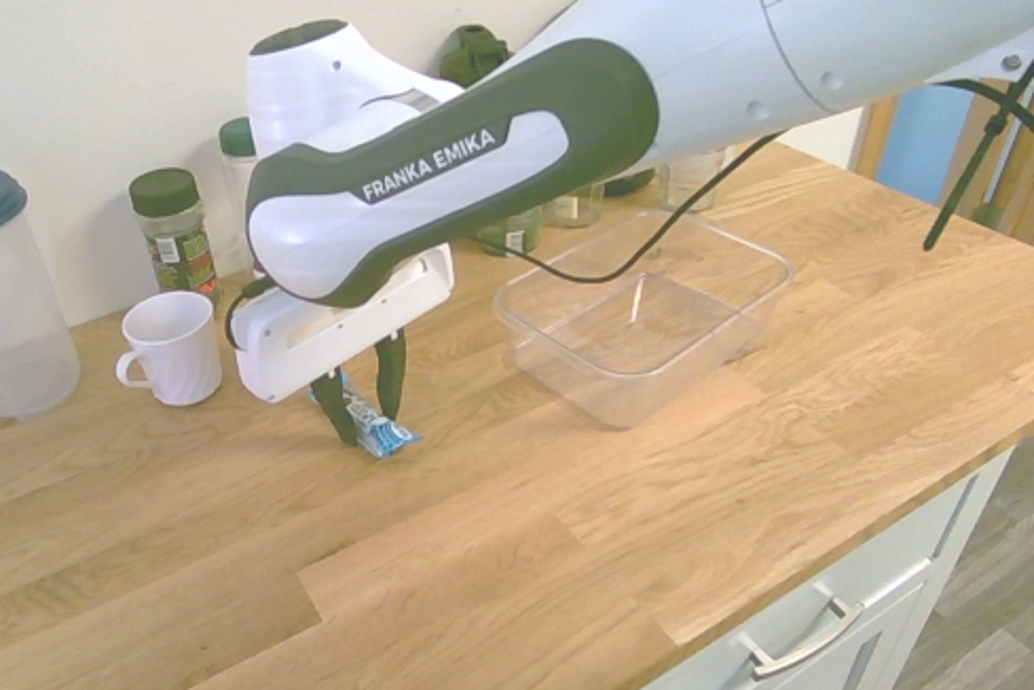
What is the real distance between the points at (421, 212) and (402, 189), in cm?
1.5
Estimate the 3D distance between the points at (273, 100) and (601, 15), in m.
0.251
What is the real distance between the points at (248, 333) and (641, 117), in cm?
34.7
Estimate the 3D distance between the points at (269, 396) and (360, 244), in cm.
22.7
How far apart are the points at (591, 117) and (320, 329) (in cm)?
33.6
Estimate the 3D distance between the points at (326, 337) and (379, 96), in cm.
20.2
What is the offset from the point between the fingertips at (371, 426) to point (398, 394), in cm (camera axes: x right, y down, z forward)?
2.5, -2.9, -0.9
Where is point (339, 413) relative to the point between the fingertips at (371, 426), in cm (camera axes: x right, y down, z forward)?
-2.4, -1.6, -5.0
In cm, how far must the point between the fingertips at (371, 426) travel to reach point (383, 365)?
6.3
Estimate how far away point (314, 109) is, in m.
0.528
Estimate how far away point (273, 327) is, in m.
0.601
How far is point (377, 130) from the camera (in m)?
0.475
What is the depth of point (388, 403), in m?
0.747
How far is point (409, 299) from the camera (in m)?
0.685
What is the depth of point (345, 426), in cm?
70.5
